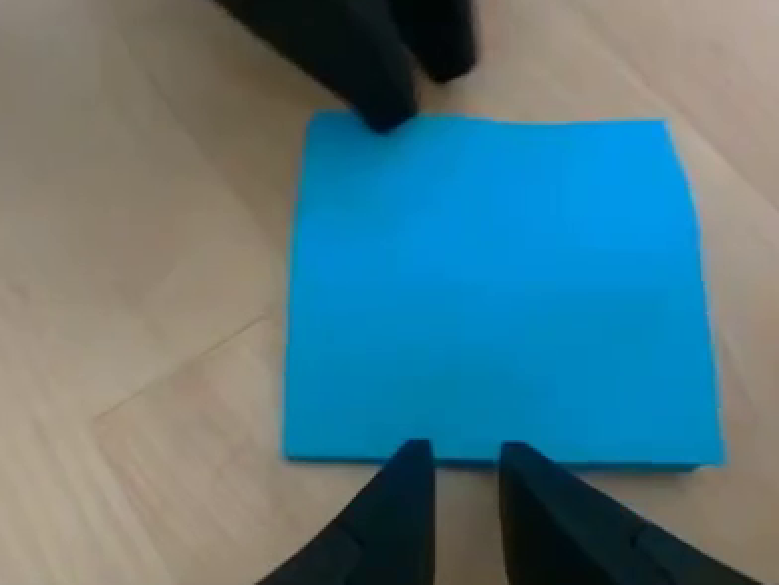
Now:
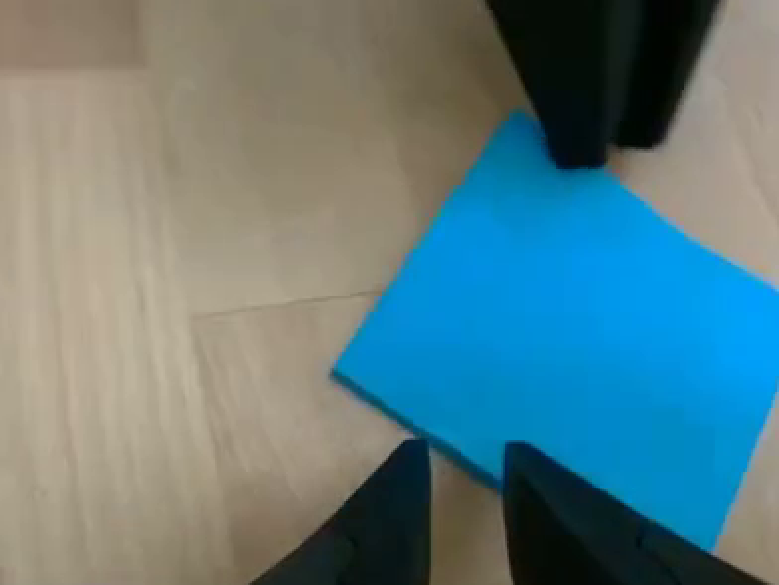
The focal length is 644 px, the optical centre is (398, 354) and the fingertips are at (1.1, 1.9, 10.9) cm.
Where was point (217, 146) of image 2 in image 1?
[56, 256]
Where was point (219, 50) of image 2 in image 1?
[27, 170]
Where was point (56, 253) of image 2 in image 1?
out of view
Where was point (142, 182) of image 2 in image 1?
out of view
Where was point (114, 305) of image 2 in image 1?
[15, 441]
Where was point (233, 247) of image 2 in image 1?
[104, 340]
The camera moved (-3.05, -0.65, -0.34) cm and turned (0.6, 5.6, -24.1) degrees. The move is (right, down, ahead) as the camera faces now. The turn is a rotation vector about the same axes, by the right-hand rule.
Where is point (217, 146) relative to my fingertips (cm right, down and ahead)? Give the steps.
Match in image 1: (56, 256)
Lens distortion: small
Corrected for the turn = (56, 256) rotated by (-0.6, -5.6, 24.1) degrees = (48, 106)
Shift in x = 48 - 217 = -169 px
Pixels from centre = 48 - 398 = -350 px
Depth = (focal length * move right - pixels from centre * move ahead) / shift = (644 * (-3.05) - (-350) * (-0.34)) / (-169) = (-1964.2 - 119) / (-169) = -2083.2 / (-169) = 12.3 cm
Right of the camera = (x - centre x) * depth / focal length = (217 - 398) * 12.3 / 644 = -3.5 cm
Down from the camera = (y - centre y) * depth / focal length = (146 - 354) * 12.3 / 644 = -4.0 cm
From the fingertips = (right, down, depth) - fingertips = (-3.5, -4.0, 12.3) - (1.1, 1.9, 10.9) = (-4.6, -5.9, 1.4) cm
Between the fingers? no
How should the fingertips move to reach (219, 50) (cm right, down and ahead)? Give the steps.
Match in image 1: (27, 170)
Lens distortion: small
Corrected for the turn = (27, 170) rotated by (-0.6, -5.6, 24.1) degrees = (57, 11)
Shift in x = 57 - 219 = -162 px
Pixels from centre = 57 - 398 = -341 px
Depth = (focal length * move right - pixels from centre * move ahead) / shift = (644 * (-3.05) - (-341) * (-0.34)) / (-162) = (-1964.2 - 115.94) / (-162) = -2080.14 / (-162) = 12.8 cm
Right of the camera = (x - centre x) * depth / focal length = (219 - 398) * 12.8 / 644 = -3.6 cm
Down from the camera = (y - centre y) * depth / focal length = (50 - 354) * 12.8 / 644 = -6.0 cm
From the fingertips = (right, down, depth) - fingertips = (-3.6, -6.0, 12.8) - (1.1, 1.9, 10.9) = (-4.7, -7.9, 1.9) cm
Between the fingers? no
